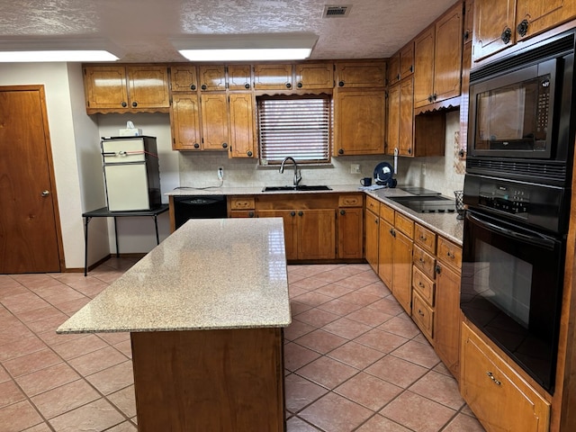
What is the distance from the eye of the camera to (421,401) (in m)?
2.19

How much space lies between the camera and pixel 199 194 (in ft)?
15.0

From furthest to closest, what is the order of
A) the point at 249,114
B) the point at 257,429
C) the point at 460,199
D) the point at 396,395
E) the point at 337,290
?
the point at 249,114
the point at 337,290
the point at 460,199
the point at 396,395
the point at 257,429

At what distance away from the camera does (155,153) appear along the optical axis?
4801 mm

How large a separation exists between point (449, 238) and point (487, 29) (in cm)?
106

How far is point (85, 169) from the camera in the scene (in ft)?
15.4

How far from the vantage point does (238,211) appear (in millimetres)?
4617

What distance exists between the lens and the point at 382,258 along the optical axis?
389 cm

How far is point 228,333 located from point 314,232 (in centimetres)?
327

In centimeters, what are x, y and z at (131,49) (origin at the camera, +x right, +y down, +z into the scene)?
(-154, -164, 400)

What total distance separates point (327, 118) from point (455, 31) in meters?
2.35

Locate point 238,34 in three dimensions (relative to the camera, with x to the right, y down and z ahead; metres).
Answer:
(-0.42, -1.54, 3.46)

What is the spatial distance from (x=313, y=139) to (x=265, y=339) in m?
3.95

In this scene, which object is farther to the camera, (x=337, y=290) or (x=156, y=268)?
(x=337, y=290)

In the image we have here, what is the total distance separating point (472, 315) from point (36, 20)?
3.51 m

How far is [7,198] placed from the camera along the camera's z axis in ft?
15.0

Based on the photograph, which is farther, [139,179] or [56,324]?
[139,179]

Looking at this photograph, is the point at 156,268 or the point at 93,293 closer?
the point at 156,268

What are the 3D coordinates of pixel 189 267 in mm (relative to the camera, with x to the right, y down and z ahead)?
(-463, 243, 1907)

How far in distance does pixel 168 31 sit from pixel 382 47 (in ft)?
6.82

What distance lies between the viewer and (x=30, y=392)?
238cm

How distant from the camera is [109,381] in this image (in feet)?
8.10

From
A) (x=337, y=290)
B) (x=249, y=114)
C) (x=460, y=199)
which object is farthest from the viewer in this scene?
(x=249, y=114)
